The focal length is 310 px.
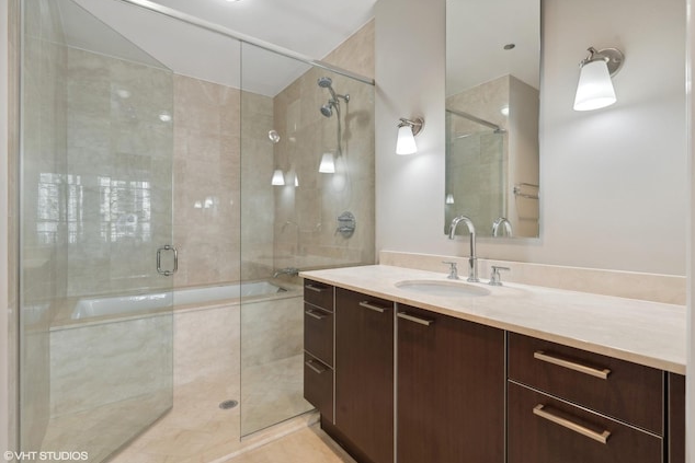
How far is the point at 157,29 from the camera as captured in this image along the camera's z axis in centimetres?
235

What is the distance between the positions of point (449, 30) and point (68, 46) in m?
2.08

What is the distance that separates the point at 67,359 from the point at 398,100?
96.5 inches

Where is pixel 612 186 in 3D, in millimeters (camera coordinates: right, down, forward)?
(1026, -174, 1199)

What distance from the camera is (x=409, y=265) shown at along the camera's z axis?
6.63 feet

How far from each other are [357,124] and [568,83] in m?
1.29

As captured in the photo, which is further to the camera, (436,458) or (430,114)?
(430,114)

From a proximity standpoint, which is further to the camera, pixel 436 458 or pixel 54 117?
pixel 54 117

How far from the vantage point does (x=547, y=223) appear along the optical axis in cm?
140

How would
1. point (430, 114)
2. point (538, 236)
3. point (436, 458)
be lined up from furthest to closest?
point (430, 114) → point (538, 236) → point (436, 458)

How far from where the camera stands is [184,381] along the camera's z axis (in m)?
2.31

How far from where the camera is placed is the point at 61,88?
1.61 meters

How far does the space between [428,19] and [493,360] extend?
199 centimetres

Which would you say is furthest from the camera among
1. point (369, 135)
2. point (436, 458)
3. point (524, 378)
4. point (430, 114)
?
point (369, 135)

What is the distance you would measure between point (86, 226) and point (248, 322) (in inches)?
40.8

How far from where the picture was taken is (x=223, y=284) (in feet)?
11.1

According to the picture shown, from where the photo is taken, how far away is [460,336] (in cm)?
103

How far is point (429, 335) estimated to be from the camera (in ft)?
3.74

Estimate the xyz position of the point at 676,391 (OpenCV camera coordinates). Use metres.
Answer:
(0.68, 0.33, 0.64)

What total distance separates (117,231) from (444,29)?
2.29m

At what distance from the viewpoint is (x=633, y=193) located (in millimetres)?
1150

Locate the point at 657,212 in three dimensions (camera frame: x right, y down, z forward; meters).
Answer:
(1.10, -0.07, 1.10)
